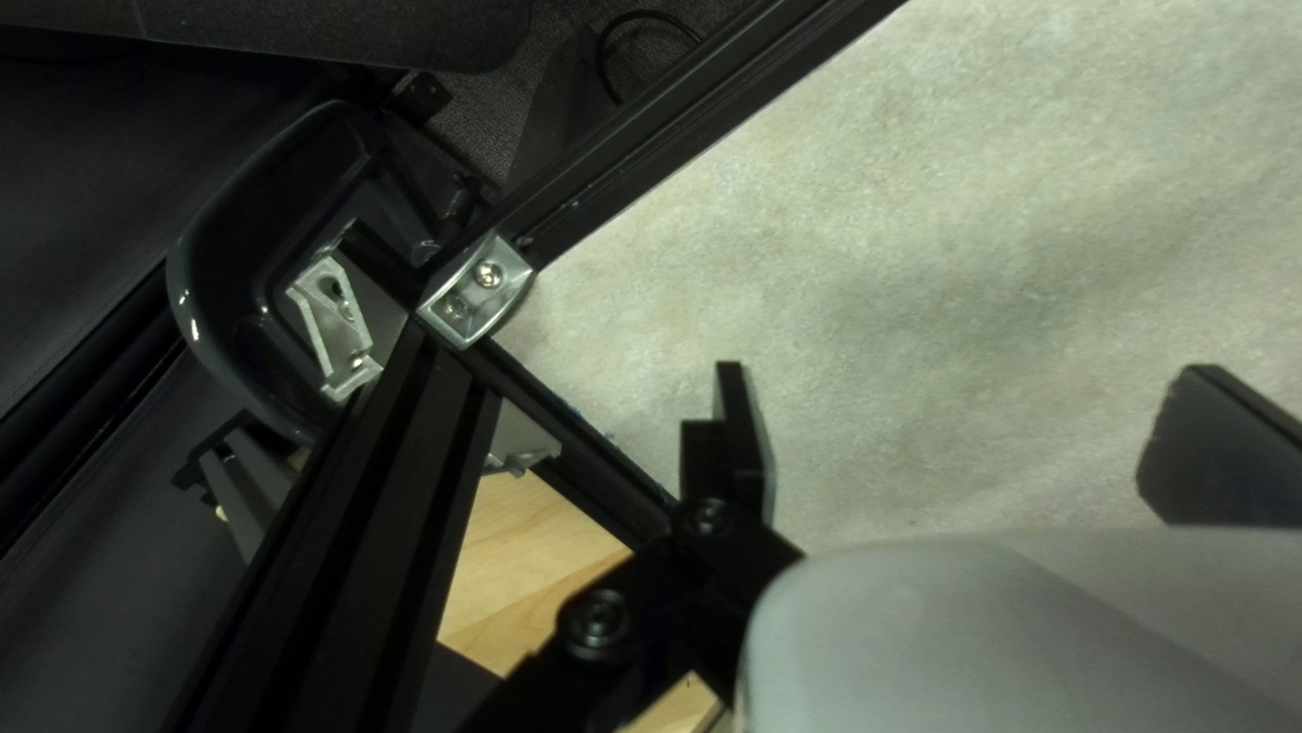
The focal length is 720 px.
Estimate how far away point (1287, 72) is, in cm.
19.6
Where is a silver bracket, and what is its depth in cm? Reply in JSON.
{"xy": [477, 286], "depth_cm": 22.6}
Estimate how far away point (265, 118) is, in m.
0.806
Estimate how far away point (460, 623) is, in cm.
35.3
